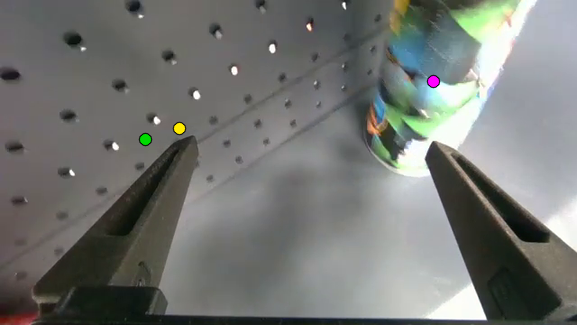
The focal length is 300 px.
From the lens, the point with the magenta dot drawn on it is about 14 centimeters away.
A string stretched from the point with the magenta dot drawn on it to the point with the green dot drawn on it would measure 15 centimeters.
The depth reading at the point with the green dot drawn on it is 16 centimeters.
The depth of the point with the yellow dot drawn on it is 16 centimeters.
